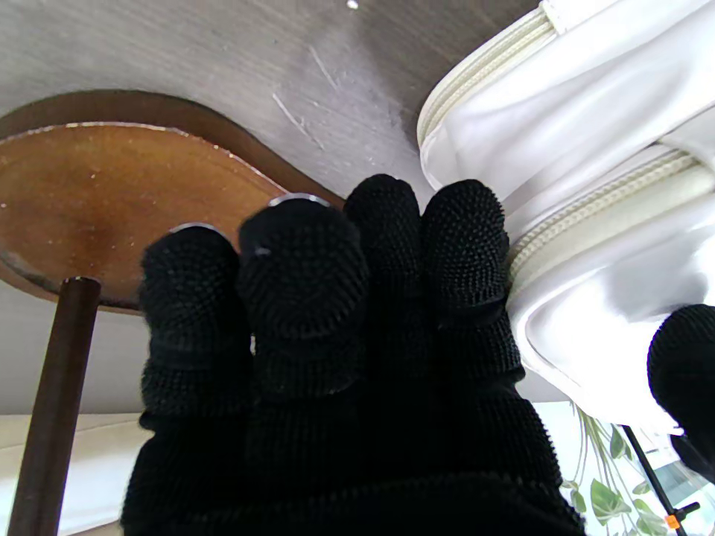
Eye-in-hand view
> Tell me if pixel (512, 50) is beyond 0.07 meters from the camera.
Yes
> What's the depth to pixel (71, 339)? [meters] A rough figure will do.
It's roughly 0.17 meters from the lens.
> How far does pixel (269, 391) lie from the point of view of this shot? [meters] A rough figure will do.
Around 0.08 meters.
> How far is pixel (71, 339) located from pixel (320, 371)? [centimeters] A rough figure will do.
~14 centimeters
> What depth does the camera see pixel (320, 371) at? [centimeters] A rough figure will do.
8 centimeters from the camera.
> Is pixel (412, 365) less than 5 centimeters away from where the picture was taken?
No
